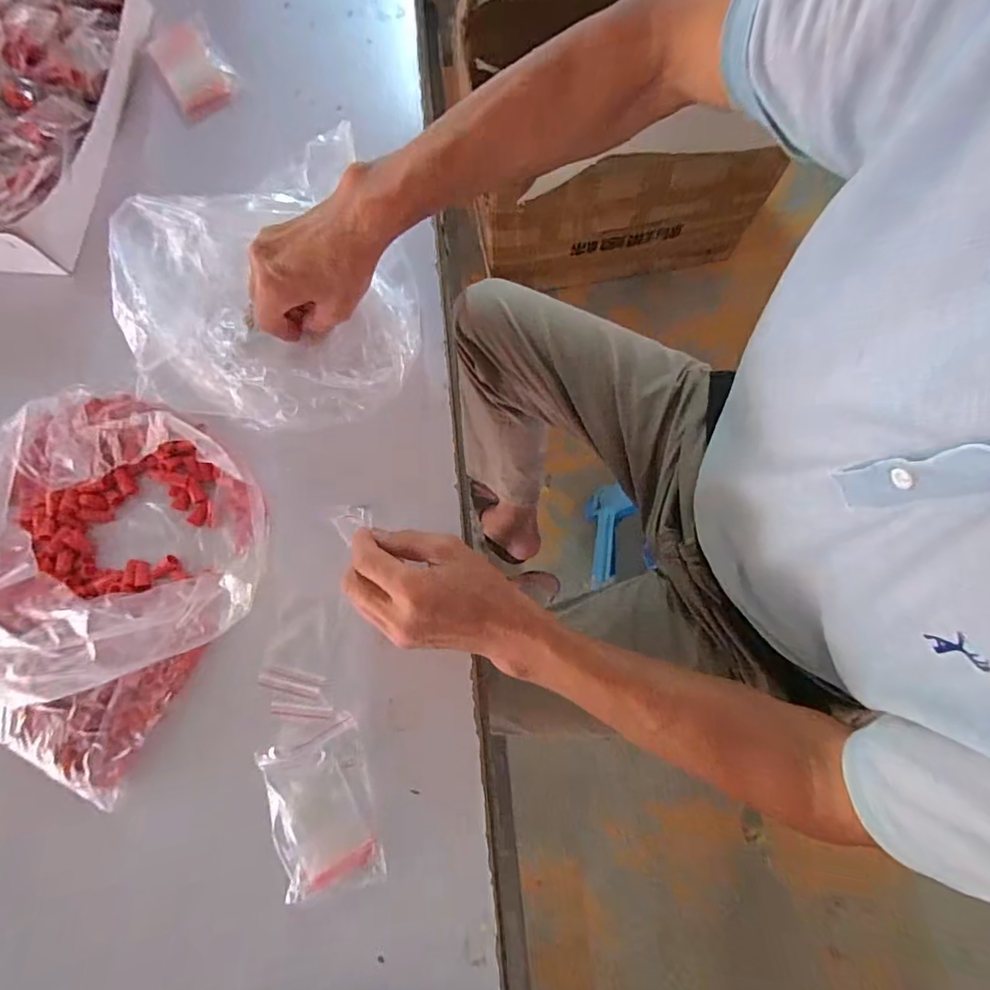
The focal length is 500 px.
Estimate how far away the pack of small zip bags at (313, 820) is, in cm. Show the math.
Edges: (333, 719), (369, 882)
Actual span: about 12.1 cm
Span in the image = sqrt((369 - 333)^2 + (882 - 719)^2) = 167 px
Depth = focal length * actual span / span in the image = 500 * 12.1 / 167 = 36.2 cm
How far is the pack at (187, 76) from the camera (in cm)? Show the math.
Edges: (166, 23), (215, 112)
Actual span: about 10.7 cm
Span in the image = sqrt((215 - 166)^2 + (112 - 23)^2) = 102 px
Depth = focal length * actual span / span in the image = 500 * 10.7 / 102 = 52.5 cm
